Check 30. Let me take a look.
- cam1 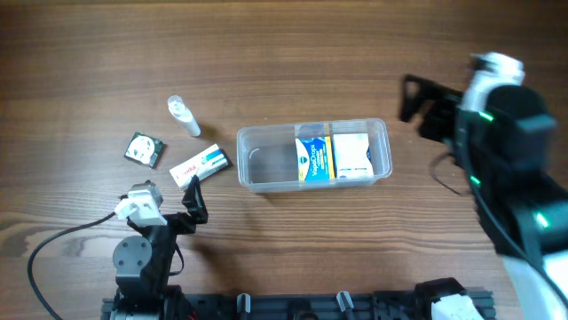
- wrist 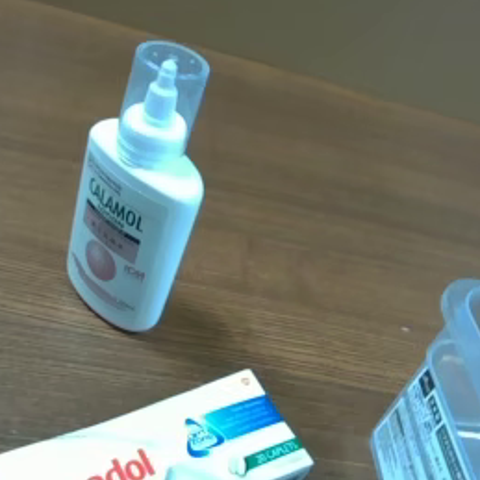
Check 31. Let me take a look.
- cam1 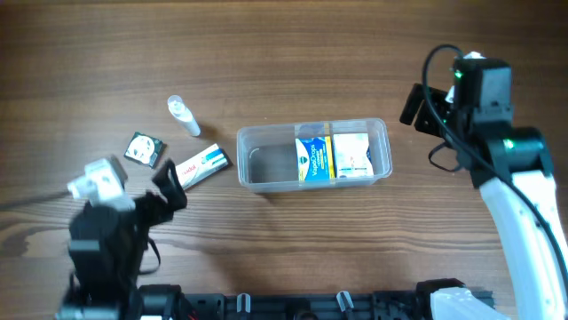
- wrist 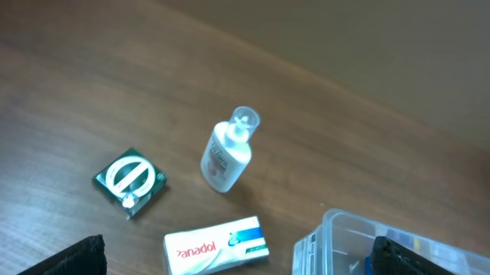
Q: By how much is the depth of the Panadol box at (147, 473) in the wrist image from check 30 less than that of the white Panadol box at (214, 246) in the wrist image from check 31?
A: 98 millimetres
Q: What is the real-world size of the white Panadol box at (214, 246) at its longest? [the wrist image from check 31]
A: About 119 millimetres
